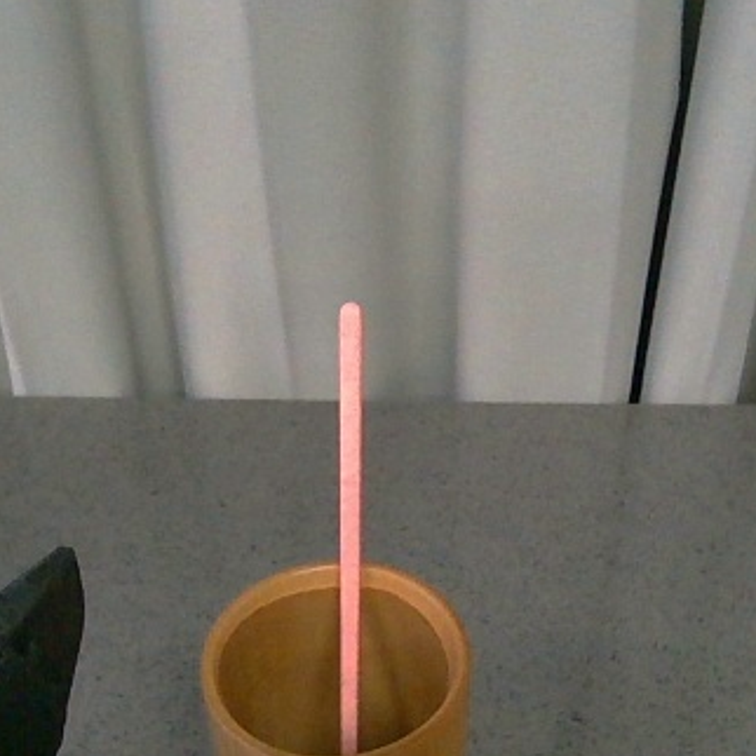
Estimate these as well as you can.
### How far should I advance the hand so its fingertips are level with the thin pink chopstick? Round it. Write numbers in words.
eighteen centimetres

